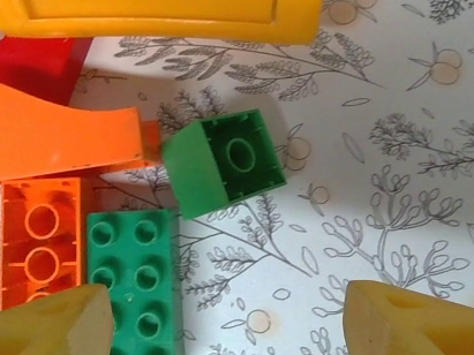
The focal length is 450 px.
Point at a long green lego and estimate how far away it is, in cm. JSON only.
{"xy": [135, 294], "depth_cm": 16.2}
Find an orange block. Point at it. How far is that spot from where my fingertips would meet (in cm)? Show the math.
Where the fingertips would meet: pixel (228, 303), depth ≈ 9.3 cm
Orange block: pixel (38, 242), depth ≈ 17.2 cm
Ahead = object depth - fingertip depth = 17.2 - 9.3 = 7.9 cm
Right of the fingertips ≈ -7.2 cm
Down from the fingertips ≈ 0.7 cm
Total distance = √(ahead² + right² + down²) = √(7.9² + (-7.2)² + 0.7²) = 10.7 cm
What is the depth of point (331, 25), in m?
0.19
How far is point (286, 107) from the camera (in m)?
0.18
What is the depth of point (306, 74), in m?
0.19
